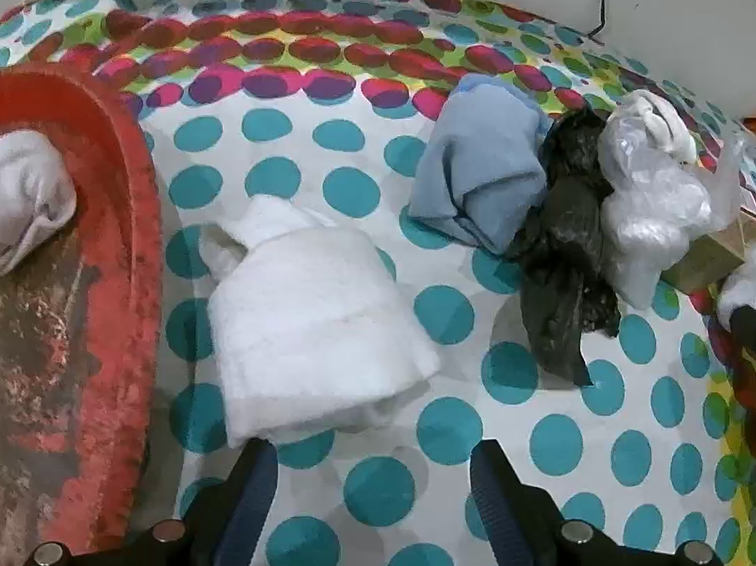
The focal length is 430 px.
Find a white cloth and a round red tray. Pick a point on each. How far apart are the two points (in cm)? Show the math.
White cloth: pixel (318, 342), depth ≈ 11.3 cm
Round red tray: pixel (17, 357), depth ≈ 13.2 cm
Difference across the image ≈ 13.0 cm
Depth difference = 13.2 - 11.3 = 1.9 cm
Total distance = √(difference across the image² + depth difference²) = √(13.0² + 1.9²) = 13.1 cm
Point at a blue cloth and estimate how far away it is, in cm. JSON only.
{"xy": [479, 176], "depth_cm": 14.9}
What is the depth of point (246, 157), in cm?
17.6
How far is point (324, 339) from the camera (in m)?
0.11
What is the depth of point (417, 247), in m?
0.17
